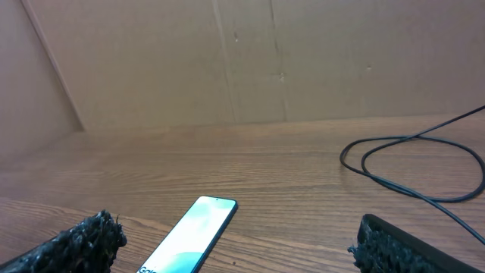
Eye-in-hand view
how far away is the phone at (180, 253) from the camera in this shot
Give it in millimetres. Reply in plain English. It's 318 mm away.
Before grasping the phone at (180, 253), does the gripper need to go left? Yes.
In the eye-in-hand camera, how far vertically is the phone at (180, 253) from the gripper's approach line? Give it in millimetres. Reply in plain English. 201 mm down in the wrist view.
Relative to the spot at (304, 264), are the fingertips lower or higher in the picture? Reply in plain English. The fingertips are higher in the picture.
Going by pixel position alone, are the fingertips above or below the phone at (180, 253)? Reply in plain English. The fingertips appear above the phone at (180, 253) in the picture.
